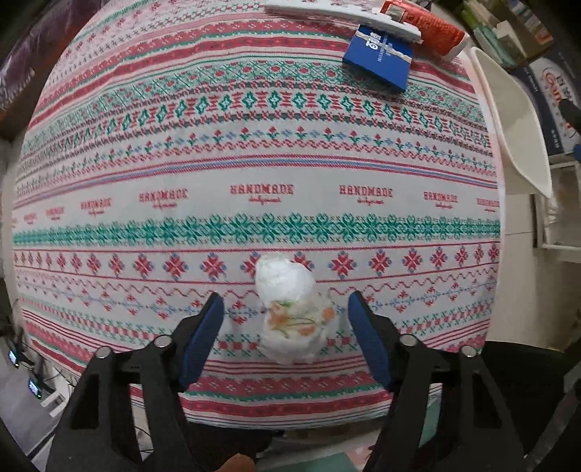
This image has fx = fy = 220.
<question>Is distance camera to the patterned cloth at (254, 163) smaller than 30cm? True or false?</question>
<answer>true</answer>
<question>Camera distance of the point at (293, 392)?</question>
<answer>about 14.3cm</answer>
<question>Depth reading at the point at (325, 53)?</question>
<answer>about 13.5cm</answer>
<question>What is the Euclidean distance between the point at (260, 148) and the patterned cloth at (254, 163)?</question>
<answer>about 1.1cm</answer>
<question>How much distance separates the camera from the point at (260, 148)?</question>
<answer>about 13.6cm</answer>
